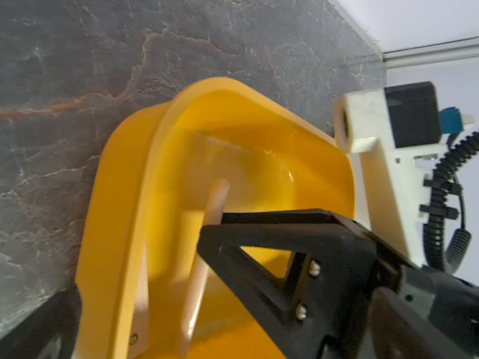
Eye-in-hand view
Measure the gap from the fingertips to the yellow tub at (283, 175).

Distance is 20.5 centimetres.

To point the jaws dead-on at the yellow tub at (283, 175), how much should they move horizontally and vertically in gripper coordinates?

The gripper should go 6.7 centimetres right and 7.1 centimetres down.

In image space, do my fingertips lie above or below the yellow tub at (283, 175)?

In the 2D image, the fingertips are below the yellow tub at (283, 175).

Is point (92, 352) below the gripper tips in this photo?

Yes.

